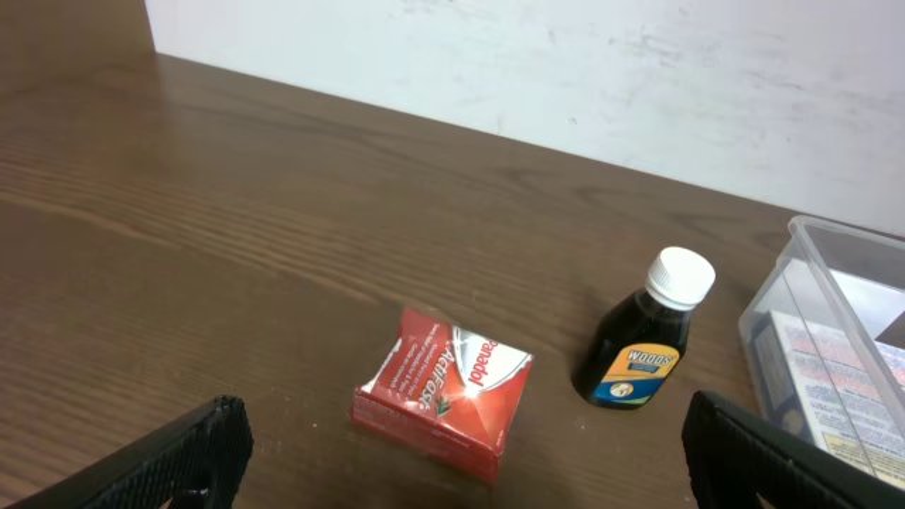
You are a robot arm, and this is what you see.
Which is the far one, the container at (x=822, y=323) or the white cap? -> the container
how wide would u say the white cap is -> It measures about 3.0 cm.
Let's figure out how wide the red box is. -> 7.5 cm or so.
How broad is the small dark bottle? -> About 4.6 cm.
